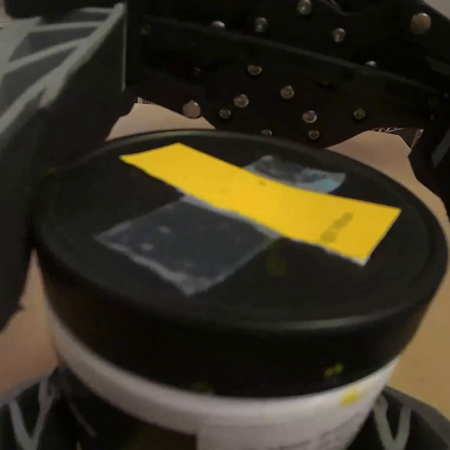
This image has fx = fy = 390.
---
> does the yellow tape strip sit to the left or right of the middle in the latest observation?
Right.
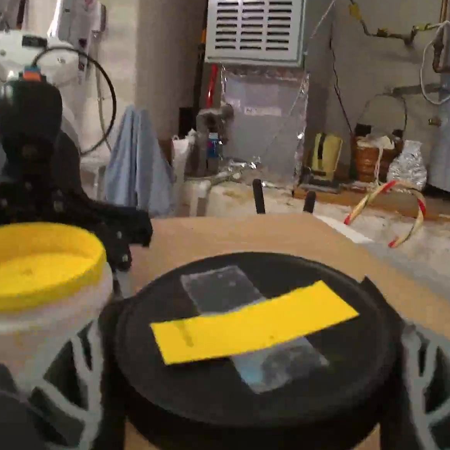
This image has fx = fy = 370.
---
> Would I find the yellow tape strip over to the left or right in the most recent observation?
Right.
